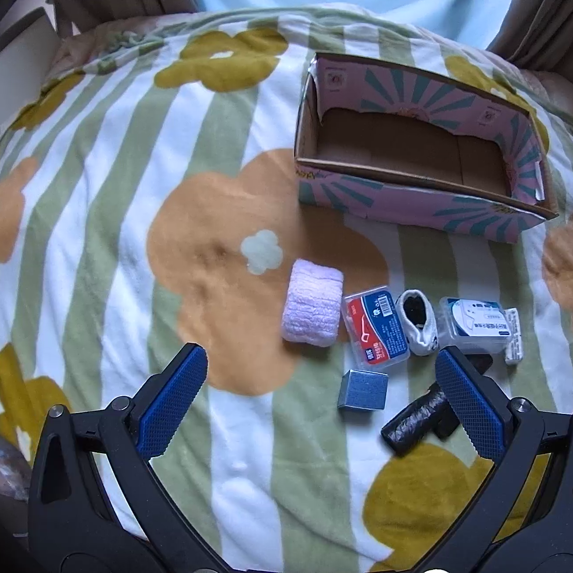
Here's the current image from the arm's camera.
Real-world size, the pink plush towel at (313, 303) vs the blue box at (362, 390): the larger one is the pink plush towel.
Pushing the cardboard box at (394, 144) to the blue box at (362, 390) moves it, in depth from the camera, closer
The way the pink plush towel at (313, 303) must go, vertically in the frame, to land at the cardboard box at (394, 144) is up.
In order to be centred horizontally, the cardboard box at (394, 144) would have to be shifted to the left.
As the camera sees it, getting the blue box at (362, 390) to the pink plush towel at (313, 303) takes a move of 4.3 cm left, 7.7 cm up and 2.1 cm forward.
